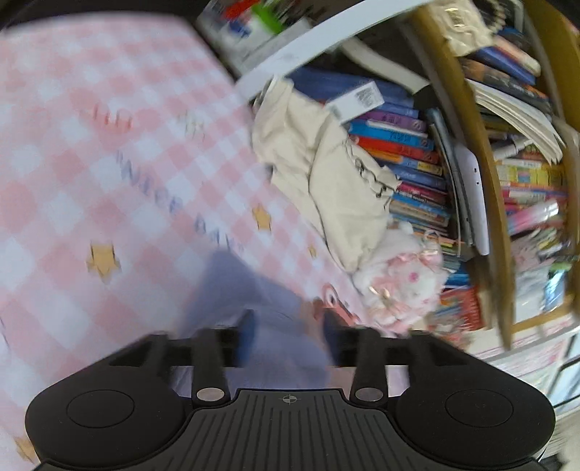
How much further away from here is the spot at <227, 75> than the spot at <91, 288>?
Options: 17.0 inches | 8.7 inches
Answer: 8.7 inches
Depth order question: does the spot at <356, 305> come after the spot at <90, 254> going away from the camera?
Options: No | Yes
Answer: Yes
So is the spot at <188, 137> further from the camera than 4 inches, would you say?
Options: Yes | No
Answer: Yes
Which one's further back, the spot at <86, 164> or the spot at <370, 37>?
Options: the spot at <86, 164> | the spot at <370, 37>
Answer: the spot at <370, 37>
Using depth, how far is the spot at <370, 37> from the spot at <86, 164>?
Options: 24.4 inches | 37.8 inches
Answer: 24.4 inches
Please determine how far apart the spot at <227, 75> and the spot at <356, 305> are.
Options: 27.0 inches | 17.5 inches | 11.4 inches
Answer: 17.5 inches
